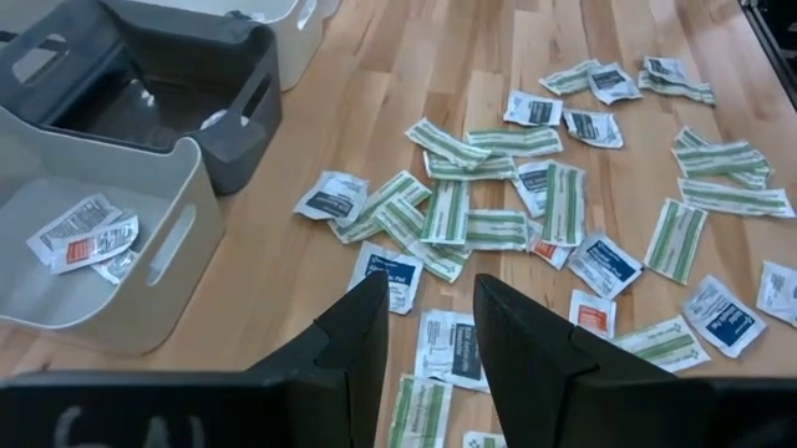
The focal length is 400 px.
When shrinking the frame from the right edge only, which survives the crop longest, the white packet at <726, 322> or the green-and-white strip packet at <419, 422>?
The green-and-white strip packet.
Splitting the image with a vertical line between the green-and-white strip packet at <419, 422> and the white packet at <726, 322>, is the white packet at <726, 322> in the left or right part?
Right.
